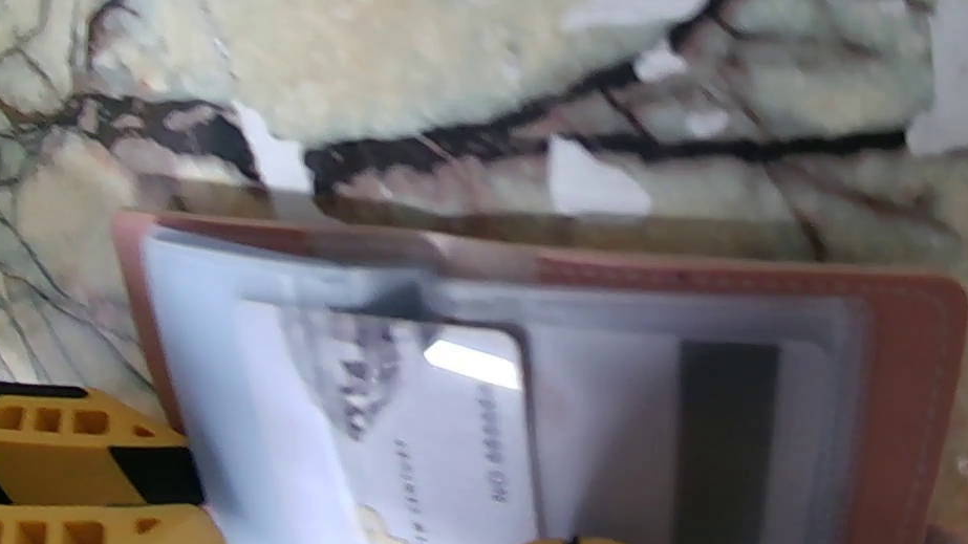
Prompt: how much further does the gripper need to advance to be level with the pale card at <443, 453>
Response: About 0.014 m

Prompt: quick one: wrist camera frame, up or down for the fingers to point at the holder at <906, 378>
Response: Up

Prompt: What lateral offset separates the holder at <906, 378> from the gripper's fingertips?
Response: Right by 0.041 m

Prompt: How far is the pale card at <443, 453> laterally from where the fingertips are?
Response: Left by 0.024 m

